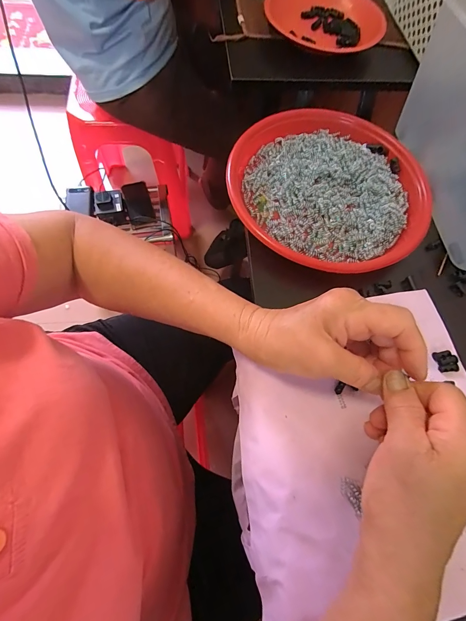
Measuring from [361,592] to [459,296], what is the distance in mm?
307

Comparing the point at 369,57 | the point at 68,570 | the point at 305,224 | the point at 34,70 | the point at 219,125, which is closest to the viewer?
the point at 68,570

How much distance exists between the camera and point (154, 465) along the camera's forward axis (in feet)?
0.983

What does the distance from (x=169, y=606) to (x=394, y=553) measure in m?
0.274

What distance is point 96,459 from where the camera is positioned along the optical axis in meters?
0.214

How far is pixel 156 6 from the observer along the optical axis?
64.9cm

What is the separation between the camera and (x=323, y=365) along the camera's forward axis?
21.3cm

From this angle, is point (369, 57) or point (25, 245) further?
point (369, 57)

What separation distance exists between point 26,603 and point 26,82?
1974mm

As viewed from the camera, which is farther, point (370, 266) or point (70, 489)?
point (370, 266)

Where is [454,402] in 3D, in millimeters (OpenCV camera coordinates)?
(145, 60, 196)

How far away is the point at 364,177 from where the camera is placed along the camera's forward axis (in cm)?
37.0

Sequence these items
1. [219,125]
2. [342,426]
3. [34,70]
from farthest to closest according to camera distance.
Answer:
1. [34,70]
2. [219,125]
3. [342,426]

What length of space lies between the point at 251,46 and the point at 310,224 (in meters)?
0.374

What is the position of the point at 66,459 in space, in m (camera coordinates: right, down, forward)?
(-0.110, 0.099, 0.197)

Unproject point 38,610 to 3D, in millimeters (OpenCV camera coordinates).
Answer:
(-103, 159, 157)

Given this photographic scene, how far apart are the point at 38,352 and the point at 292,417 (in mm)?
213

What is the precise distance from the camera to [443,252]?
1.161 ft

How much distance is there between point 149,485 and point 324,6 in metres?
0.766

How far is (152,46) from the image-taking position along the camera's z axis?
0.677 m

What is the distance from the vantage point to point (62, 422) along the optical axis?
202mm

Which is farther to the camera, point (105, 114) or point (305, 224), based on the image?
point (105, 114)

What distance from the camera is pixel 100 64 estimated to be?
663mm
